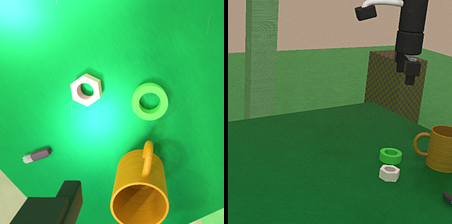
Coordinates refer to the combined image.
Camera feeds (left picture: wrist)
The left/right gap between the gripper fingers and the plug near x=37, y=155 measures eighteen centimetres left.
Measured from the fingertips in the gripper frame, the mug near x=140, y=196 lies one centimetre left, fifteen centimetres down and eighteen centimetres forward.
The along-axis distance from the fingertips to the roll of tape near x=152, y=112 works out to nineteen centimetres.
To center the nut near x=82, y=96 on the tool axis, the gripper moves ten centimetres left and one centimetre up.
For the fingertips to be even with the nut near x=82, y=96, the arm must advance nineteen centimetres.
